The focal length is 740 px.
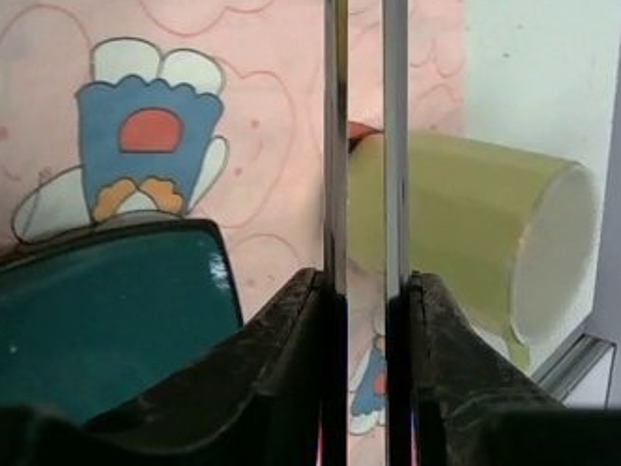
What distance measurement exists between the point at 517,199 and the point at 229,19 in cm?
13.3

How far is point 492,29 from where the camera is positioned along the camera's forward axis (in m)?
0.43

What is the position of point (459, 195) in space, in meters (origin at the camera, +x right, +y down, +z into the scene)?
(0.063, -0.016, 0.306)

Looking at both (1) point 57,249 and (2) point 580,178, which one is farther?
(2) point 580,178

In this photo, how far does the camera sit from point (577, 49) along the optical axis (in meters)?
0.52

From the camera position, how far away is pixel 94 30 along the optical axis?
0.819 feet

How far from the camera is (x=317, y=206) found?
0.36 m

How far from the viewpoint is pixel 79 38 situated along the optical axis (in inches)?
9.71

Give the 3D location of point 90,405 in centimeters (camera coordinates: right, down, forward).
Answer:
(-7.8, 6.1, 27.4)

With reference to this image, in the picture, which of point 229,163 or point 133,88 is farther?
point 229,163

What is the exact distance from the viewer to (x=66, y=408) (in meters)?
0.27

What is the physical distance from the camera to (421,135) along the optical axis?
1.162 ft

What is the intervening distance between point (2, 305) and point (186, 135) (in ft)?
0.30

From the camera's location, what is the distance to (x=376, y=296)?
0.40 metres

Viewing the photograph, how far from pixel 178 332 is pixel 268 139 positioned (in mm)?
90

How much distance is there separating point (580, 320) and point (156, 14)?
561mm

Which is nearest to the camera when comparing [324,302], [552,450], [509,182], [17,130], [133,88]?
[552,450]

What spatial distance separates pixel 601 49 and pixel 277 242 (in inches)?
14.07

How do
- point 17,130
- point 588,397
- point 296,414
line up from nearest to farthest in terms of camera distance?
point 296,414 → point 17,130 → point 588,397

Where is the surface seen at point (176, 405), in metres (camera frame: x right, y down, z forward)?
(-0.015, 0.019, 0.084)

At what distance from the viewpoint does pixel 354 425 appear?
0.12m

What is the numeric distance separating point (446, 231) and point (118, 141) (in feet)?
0.44

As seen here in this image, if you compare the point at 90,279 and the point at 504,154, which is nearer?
the point at 90,279
